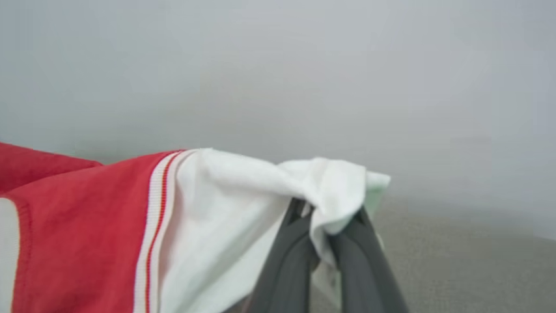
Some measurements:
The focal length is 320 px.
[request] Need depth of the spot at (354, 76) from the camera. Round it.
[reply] 50 centimetres
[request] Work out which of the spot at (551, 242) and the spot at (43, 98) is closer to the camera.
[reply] the spot at (551, 242)
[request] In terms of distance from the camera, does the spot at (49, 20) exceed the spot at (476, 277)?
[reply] yep
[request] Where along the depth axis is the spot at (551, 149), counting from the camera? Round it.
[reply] 45 centimetres
